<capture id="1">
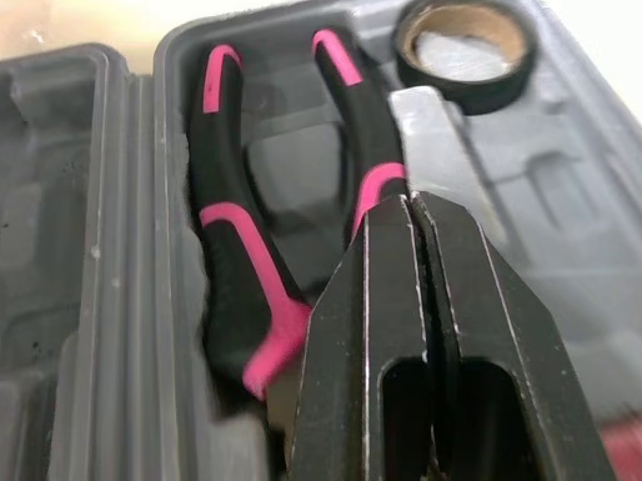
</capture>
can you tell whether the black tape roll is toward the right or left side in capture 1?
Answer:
Right
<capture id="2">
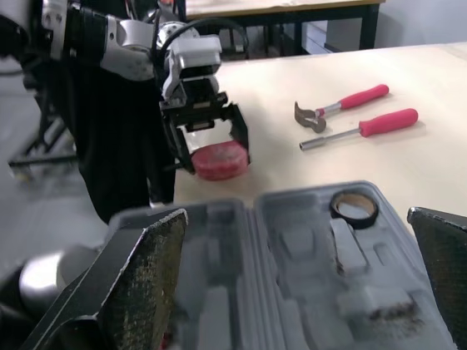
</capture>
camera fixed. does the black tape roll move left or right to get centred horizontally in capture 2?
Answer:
Left
